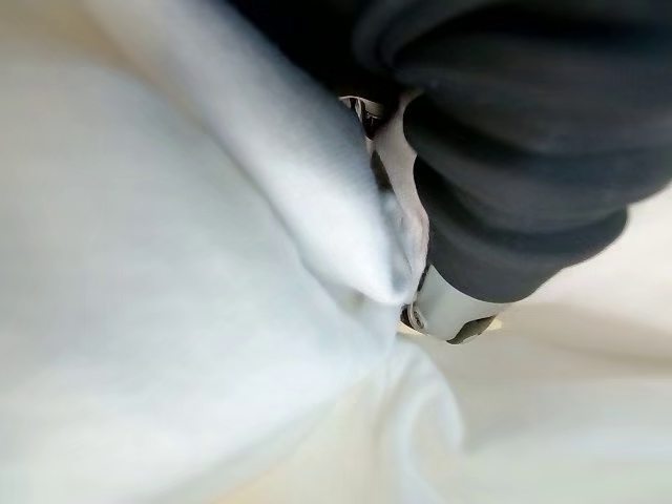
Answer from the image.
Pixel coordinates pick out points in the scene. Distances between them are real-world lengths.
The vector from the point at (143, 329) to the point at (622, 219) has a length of 0.138 meters.
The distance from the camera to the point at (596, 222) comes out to 0.085 meters.
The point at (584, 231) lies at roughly 0.085 meters from the camera.
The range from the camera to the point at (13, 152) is 0.086 meters.
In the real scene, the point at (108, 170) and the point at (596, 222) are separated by 0.133 meters, point to point.
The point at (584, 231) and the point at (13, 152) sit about 0.152 meters from each other.
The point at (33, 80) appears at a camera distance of 0.087 meters.
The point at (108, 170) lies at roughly 0.093 meters from the camera.
